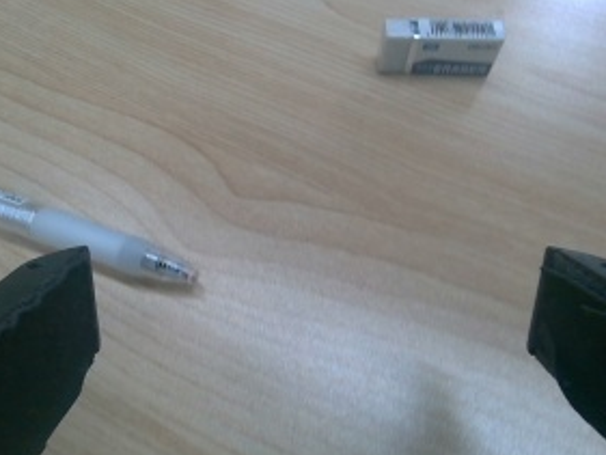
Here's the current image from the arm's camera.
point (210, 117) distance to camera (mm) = 176
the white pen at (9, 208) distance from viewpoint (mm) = 143
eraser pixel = (443, 46)
